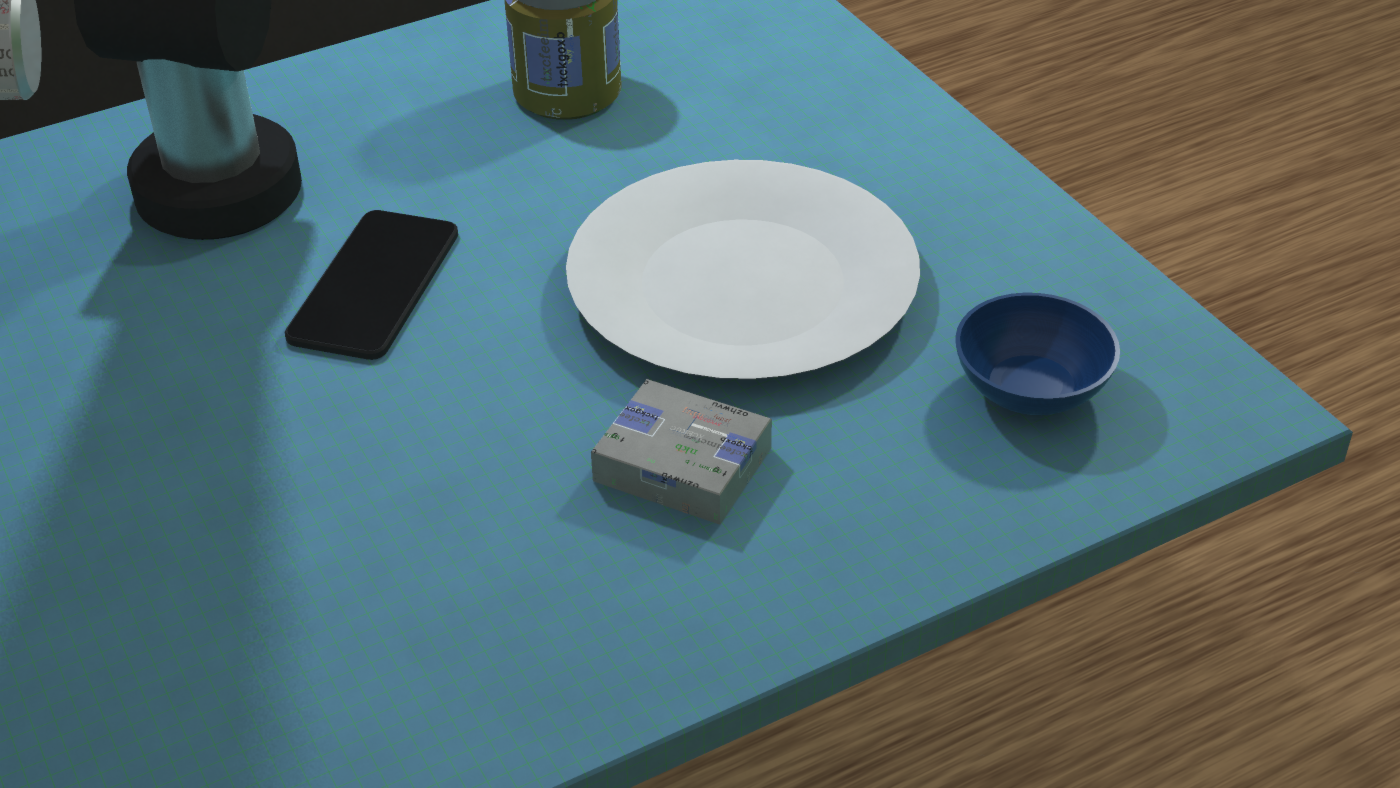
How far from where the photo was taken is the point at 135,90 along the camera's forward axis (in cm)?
172.1

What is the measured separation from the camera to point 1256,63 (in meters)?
2.832

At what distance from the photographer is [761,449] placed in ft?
3.901

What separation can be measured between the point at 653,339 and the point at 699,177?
18.2 cm

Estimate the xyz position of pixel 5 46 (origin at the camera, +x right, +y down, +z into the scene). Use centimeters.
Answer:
(-36.5, -18.2, 99.2)

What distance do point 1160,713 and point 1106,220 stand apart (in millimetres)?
839

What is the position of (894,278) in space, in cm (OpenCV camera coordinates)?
(13.5, -8.0, 131.1)

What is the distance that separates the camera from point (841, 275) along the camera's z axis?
4.372ft

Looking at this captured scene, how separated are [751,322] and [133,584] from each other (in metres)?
0.441

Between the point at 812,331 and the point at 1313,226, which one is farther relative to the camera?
the point at 1313,226

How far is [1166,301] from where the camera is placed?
1.312 meters

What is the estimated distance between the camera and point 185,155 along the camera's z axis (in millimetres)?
1358

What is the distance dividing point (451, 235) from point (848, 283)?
0.950ft

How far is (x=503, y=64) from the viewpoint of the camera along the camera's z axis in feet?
5.092

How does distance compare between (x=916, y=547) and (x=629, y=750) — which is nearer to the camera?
(x=629, y=750)

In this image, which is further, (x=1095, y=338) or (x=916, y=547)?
(x=1095, y=338)

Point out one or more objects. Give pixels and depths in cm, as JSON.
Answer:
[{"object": "phone", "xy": [372, 285], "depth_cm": 132.5}, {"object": "bowl", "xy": [1036, 352], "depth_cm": 126.6}]

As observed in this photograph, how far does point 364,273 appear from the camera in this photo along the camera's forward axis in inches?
52.56
